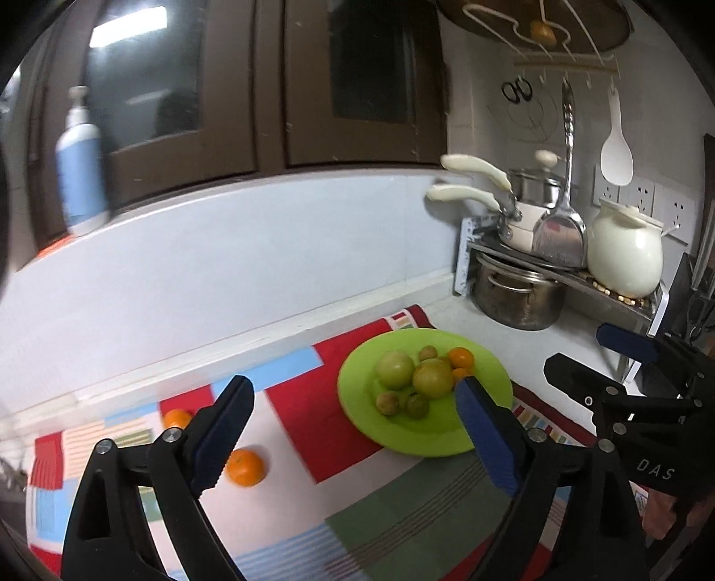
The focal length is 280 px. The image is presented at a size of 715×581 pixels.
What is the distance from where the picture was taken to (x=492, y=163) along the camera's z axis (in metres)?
0.48

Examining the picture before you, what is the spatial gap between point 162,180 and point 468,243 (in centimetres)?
51.1

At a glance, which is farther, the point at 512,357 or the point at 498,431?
the point at 512,357

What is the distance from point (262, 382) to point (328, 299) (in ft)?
0.51

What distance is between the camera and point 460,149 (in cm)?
47.9

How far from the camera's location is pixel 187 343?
1.022 ft

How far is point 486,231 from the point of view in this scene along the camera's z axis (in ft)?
1.62

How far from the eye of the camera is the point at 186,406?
29.3 cm

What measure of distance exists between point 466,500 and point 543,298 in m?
0.35

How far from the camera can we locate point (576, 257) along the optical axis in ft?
1.06

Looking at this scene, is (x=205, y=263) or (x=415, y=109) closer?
(x=205, y=263)

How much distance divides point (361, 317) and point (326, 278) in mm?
86

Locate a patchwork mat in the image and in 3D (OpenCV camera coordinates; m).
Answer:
(357,513), at (0.002, 0.190, 0.197)

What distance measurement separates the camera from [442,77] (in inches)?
15.98

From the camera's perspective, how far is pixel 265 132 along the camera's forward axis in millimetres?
317

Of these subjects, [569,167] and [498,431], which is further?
[569,167]

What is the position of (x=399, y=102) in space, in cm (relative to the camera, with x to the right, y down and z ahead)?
(8.3, -37.5, 40.8)

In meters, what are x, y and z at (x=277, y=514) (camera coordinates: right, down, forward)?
(-0.072, 0.196, 0.193)
